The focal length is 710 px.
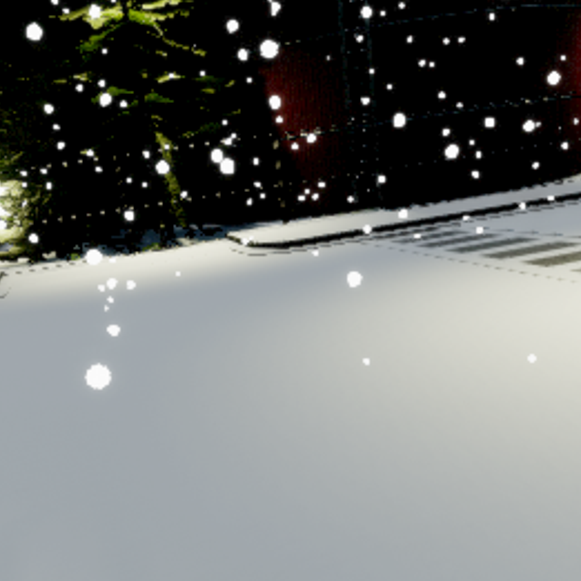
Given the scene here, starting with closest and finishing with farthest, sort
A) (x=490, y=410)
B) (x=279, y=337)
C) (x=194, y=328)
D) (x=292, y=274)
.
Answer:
(x=490, y=410) → (x=279, y=337) → (x=194, y=328) → (x=292, y=274)

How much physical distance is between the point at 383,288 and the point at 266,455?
7.27m

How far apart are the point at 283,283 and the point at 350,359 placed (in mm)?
6190

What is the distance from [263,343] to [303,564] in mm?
5837

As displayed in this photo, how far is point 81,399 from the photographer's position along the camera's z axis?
329 inches

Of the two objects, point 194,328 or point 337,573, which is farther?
point 194,328

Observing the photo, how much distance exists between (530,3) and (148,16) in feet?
43.8

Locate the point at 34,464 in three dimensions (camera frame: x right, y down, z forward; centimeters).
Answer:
(-245, 167, 645)

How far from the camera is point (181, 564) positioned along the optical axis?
440 centimetres

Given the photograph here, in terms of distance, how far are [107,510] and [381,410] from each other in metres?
2.85

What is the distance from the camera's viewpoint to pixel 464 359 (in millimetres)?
8227

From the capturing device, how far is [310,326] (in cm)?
1078

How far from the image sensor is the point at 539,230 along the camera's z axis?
17590 mm

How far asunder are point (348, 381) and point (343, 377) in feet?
0.57

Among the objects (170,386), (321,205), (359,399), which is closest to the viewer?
(359,399)

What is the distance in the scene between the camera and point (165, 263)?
68.0 ft

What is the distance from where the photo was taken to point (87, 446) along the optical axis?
6.76 meters

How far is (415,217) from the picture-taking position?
2163 centimetres

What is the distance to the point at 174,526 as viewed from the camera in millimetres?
4927

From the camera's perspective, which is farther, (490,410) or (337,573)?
(490,410)

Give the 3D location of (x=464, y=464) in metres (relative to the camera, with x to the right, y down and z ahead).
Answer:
(1.34, 1.37, 5.50)

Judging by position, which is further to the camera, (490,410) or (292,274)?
(292,274)

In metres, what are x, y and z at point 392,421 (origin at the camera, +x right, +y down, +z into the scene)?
(0.93, 1.25, 6.57)
